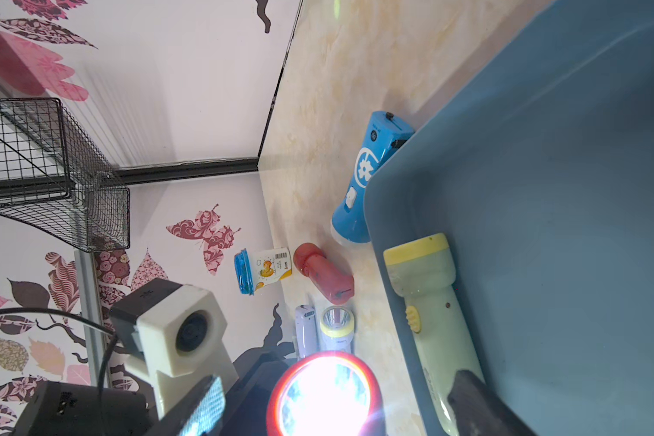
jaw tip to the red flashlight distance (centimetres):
2.2
